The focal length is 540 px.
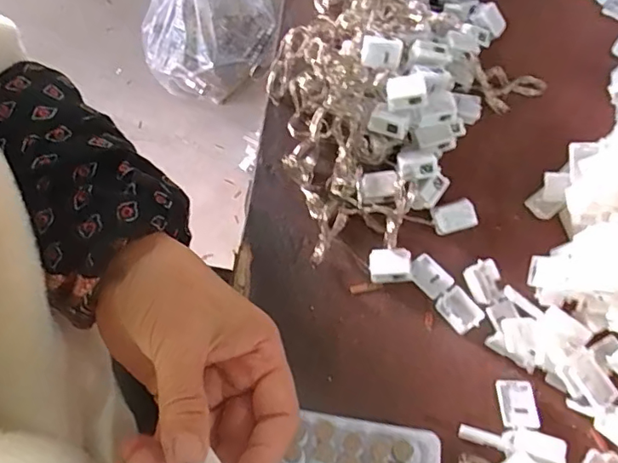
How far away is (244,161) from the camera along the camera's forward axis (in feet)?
3.970

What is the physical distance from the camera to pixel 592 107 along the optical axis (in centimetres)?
43.9

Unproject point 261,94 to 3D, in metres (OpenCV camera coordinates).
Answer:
(-0.115, -0.328, 1.284)

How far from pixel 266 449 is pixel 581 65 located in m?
0.405

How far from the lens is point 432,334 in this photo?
0.357 m

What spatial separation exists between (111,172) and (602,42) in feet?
1.363

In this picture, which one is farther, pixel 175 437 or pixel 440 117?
pixel 440 117

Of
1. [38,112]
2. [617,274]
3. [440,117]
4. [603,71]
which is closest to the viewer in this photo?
[38,112]

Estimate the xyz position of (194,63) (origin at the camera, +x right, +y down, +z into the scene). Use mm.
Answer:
(-268, -393, 1238)

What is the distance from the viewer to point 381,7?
1.435ft

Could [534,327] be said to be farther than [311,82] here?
No

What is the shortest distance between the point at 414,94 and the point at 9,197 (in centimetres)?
25.8

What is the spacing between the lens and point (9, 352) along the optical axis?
0.225 metres

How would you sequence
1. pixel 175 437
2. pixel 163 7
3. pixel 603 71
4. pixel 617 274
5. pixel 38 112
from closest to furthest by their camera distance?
pixel 175 437
pixel 38 112
pixel 617 274
pixel 603 71
pixel 163 7

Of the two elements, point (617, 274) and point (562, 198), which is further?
point (562, 198)

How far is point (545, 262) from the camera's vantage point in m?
0.364

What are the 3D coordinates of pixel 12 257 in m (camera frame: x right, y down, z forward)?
(-0.128, 0.011, 0.222)

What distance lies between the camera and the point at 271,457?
0.234m

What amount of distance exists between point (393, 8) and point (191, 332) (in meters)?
0.323

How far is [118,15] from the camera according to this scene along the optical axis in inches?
55.52

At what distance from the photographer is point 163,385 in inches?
8.91

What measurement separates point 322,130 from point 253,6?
995 mm

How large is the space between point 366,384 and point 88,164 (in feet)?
0.702
